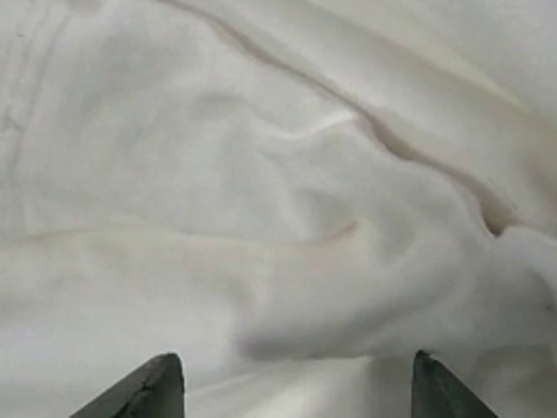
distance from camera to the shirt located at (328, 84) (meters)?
0.136 meters.
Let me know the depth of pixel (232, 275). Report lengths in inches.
6.4 inches.
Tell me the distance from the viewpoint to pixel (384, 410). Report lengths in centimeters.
16.5 centimeters.
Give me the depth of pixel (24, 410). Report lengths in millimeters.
194 millimeters.
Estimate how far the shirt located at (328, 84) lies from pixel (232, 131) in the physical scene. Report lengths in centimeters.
1.9 centimeters.
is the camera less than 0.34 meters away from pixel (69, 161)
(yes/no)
Yes.
